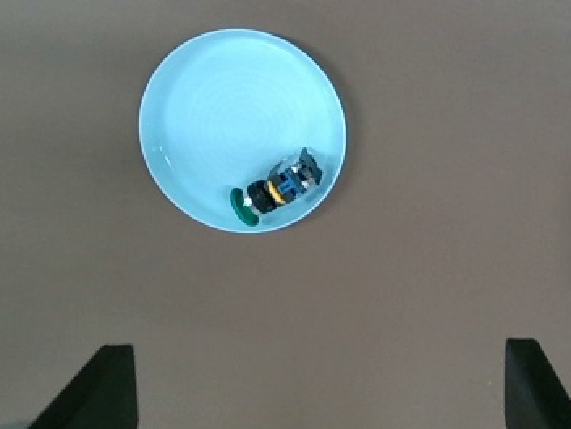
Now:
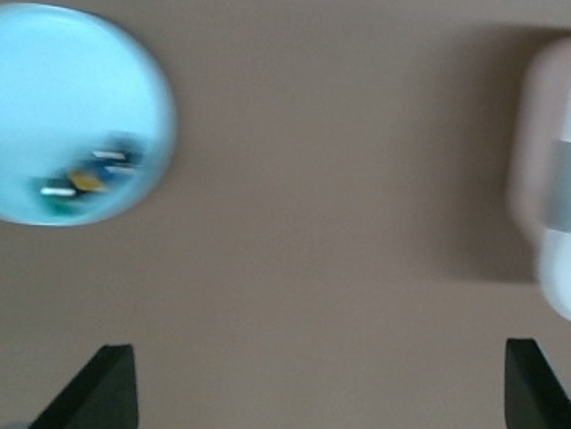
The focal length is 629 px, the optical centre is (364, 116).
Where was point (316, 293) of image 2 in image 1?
[487, 318]
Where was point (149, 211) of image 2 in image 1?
[329, 224]
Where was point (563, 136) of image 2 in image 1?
out of view
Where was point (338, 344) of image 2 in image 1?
hidden
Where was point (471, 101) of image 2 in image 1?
out of view
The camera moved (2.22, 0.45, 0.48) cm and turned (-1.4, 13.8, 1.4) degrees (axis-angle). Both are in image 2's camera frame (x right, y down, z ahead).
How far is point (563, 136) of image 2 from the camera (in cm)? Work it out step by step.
Match in image 1: out of view, so can't triangulate
Depth ~ 44.3 cm
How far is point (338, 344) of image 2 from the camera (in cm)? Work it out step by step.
Match in image 1: hidden, so can't triangulate
Depth ~ 61.6 cm
